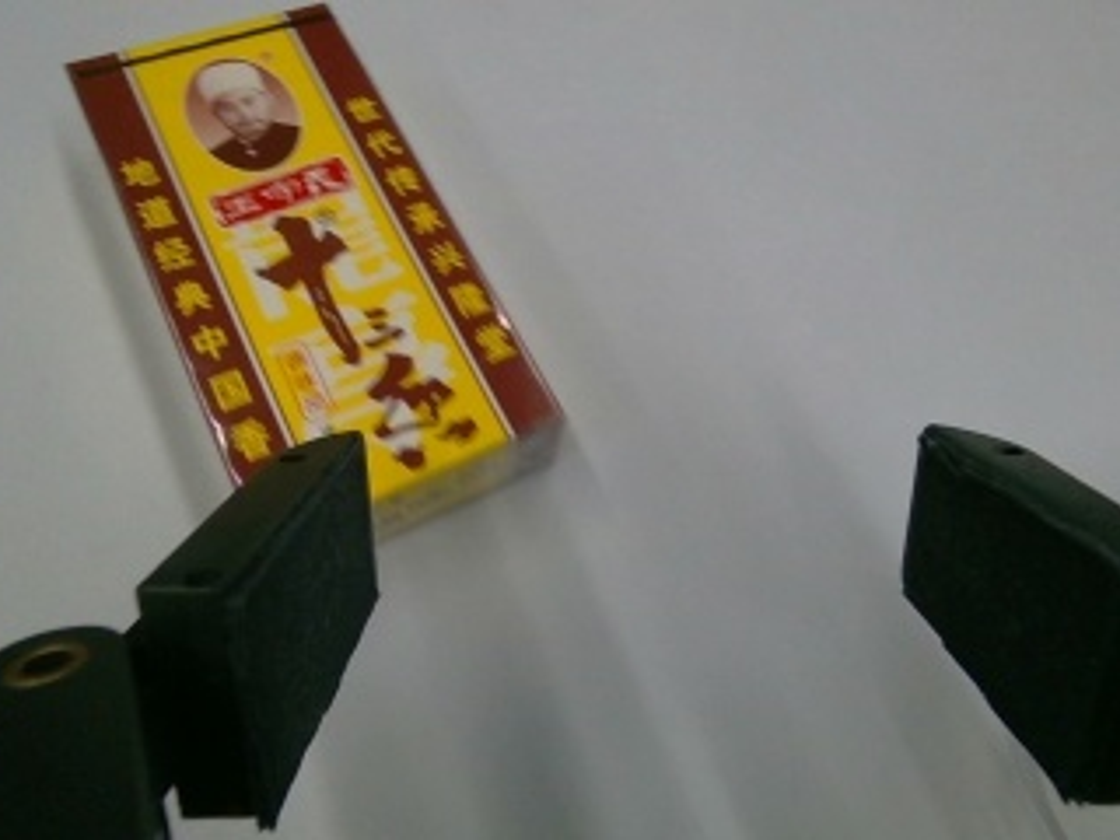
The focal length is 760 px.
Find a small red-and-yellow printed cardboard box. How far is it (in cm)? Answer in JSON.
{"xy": [337, 320], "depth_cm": 14.5}
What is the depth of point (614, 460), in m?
0.170
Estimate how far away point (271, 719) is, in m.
0.068
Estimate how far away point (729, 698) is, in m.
0.151
